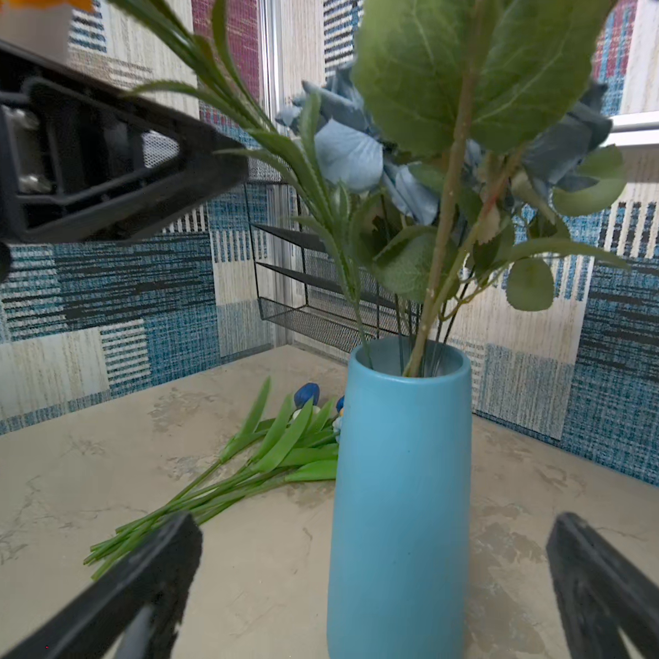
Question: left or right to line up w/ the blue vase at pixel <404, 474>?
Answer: It's right for the blue vase at pixel <404, 474>.

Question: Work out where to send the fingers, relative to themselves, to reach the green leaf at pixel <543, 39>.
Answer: Shift 5.6 cm right, 11.1 cm up and 8.3 cm forward.

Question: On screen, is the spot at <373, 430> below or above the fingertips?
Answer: In the 2D image, the spot at <373, 430> is above the fingertips.

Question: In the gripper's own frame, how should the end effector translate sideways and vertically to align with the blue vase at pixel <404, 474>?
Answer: The in-plane displacement from the gripper axis to the blue vase at pixel <404, 474> amounts to 1.7 cm right and 6.3 cm down.

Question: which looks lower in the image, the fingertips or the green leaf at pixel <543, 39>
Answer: The fingertips are lower in the image.

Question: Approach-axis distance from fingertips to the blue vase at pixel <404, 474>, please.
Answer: 7.8 cm forward.

